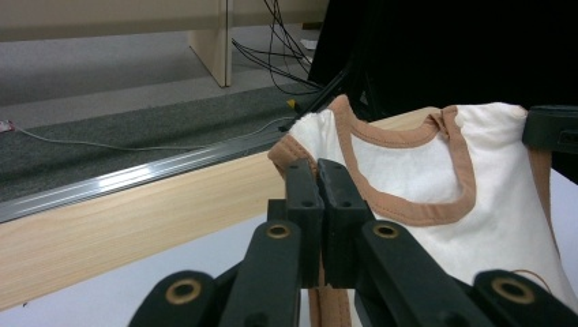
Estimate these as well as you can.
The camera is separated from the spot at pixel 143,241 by 10.8 in.
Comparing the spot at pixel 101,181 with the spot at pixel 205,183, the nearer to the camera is the spot at pixel 205,183.
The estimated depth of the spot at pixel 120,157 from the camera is 46.4 in.
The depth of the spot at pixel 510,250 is 6.6 in.
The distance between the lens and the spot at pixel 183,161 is 47.0 in.
